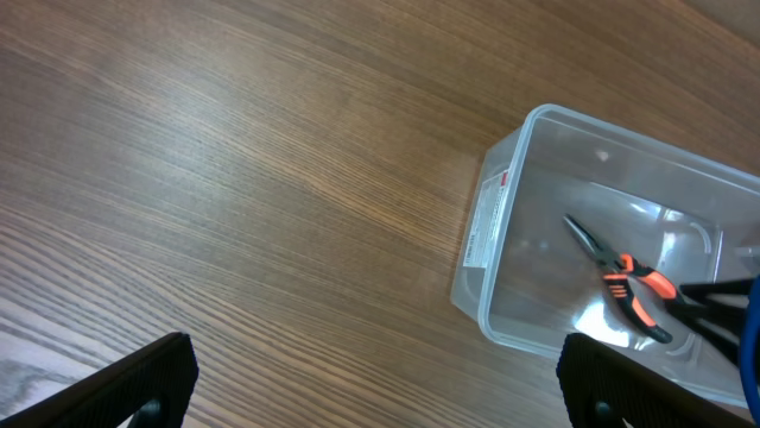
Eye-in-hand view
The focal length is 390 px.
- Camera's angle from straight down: 10 deg
